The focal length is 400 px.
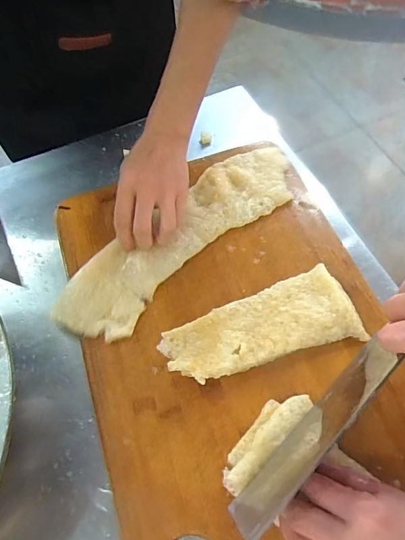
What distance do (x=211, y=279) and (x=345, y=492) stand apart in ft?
0.751

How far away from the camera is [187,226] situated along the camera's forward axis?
17.72 inches

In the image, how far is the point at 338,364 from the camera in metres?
0.379

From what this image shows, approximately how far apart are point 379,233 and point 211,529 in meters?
1.173

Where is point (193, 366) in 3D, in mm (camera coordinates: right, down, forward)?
(-8, 87, 356)

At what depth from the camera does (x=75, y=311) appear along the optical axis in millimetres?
412

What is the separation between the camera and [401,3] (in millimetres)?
1908

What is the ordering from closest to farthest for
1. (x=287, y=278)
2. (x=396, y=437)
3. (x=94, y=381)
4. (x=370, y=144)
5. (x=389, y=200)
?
(x=396, y=437) → (x=94, y=381) → (x=287, y=278) → (x=389, y=200) → (x=370, y=144)

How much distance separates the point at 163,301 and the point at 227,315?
72 mm

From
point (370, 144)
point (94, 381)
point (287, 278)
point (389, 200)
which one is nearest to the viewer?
point (94, 381)

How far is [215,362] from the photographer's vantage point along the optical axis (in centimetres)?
36.5

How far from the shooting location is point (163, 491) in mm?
338

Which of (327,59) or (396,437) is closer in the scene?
(396,437)

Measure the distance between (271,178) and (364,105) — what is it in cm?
143.4

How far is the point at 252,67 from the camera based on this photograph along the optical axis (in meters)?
1.583

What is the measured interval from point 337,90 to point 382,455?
5.507 feet

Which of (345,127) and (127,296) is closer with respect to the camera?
(127,296)

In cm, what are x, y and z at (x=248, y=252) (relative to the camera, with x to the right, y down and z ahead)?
(5.2, -2.0, 44.4)

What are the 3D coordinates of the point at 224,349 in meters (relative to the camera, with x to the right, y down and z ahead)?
(0.021, 0.075, 0.373)

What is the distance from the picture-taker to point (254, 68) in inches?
62.16

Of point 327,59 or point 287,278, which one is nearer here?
point 287,278

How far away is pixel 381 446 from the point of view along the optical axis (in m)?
0.342

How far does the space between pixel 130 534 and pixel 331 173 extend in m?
1.396
